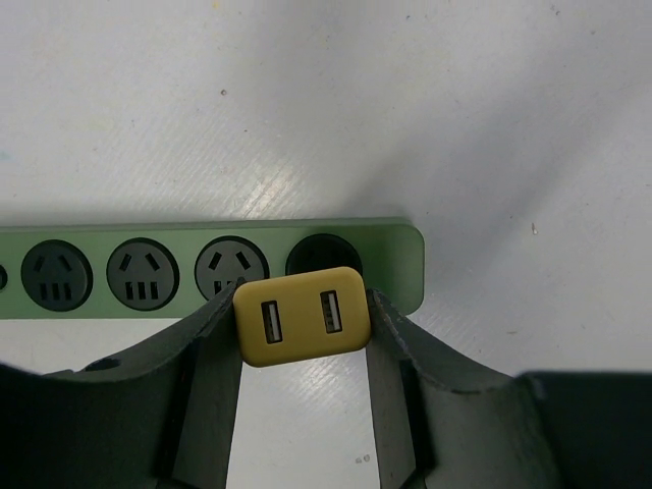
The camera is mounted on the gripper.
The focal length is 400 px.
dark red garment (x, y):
Not in the image
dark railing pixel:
Not in view
